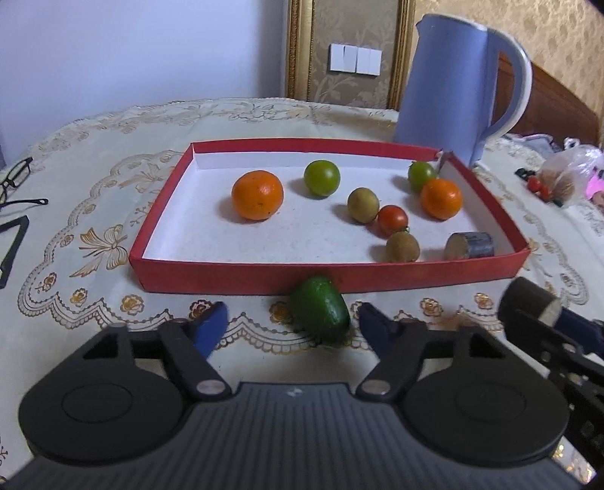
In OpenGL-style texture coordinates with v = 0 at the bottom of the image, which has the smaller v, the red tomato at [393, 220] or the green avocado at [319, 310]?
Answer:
the green avocado
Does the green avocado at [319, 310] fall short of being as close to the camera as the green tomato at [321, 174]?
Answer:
no
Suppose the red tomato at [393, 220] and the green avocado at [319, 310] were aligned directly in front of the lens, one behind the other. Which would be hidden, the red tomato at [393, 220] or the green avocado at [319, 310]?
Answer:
the red tomato
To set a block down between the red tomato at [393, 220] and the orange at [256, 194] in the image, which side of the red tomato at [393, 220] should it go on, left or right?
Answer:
left
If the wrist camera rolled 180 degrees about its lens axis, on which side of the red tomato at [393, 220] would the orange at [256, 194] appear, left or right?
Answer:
right
